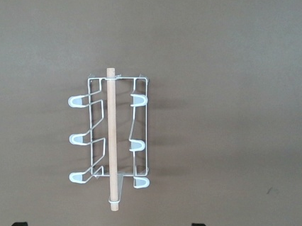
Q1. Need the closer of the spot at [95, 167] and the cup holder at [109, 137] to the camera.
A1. the cup holder at [109, 137]

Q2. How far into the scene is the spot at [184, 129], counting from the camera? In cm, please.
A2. 64.5 cm

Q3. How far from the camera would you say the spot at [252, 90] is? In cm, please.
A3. 64.2 cm

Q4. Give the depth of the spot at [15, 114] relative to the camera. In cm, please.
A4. 62.2 cm

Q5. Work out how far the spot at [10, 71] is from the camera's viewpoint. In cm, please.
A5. 61.1 cm

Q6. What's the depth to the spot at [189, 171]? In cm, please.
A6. 65.7 cm

